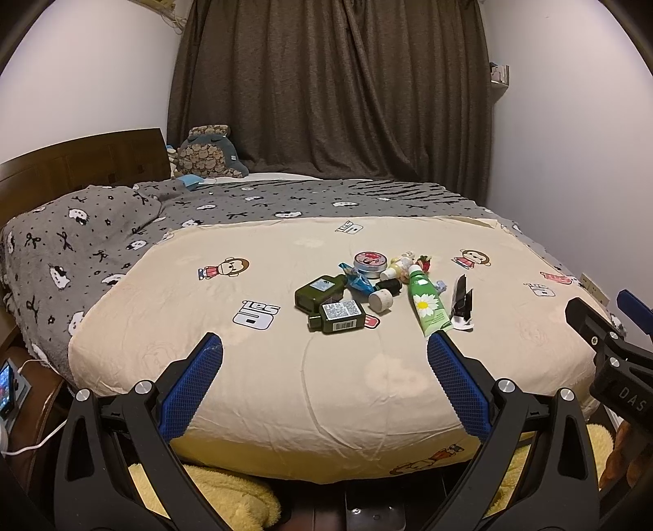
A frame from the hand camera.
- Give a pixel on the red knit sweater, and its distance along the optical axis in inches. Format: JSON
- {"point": null, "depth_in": null}
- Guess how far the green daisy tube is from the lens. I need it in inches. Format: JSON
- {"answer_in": 14.7}
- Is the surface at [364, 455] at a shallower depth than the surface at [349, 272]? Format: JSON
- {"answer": true}
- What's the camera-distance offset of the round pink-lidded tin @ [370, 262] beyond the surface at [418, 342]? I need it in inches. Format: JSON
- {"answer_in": 6.3}
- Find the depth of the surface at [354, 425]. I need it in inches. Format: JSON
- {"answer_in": 9.8}
